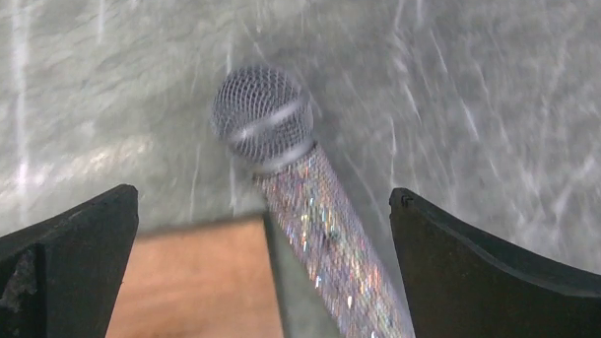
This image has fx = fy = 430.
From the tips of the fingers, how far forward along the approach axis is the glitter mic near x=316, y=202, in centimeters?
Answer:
About 3.4 centimeters
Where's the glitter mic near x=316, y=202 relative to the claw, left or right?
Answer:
Right
